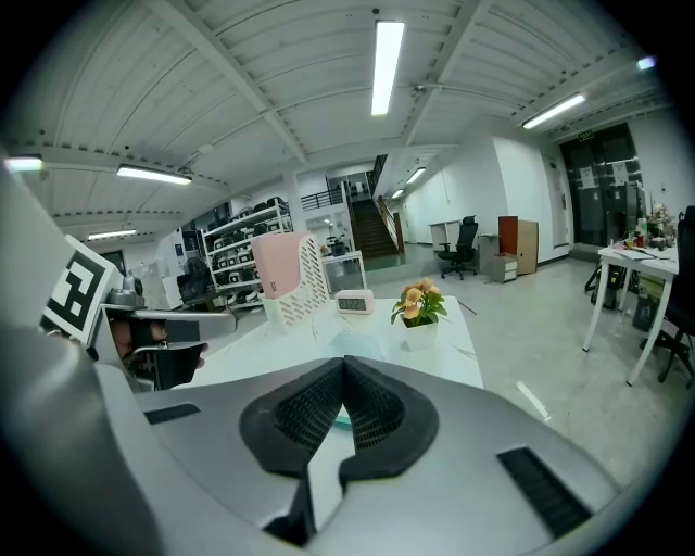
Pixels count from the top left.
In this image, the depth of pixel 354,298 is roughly 0.54 metres.
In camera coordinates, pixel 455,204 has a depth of 3.13 metres.
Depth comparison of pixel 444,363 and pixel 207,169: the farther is pixel 207,169.
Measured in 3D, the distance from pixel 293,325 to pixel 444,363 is 0.45 metres.
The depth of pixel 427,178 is 3.88 metres.
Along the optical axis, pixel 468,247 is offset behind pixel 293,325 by 1.96 metres.
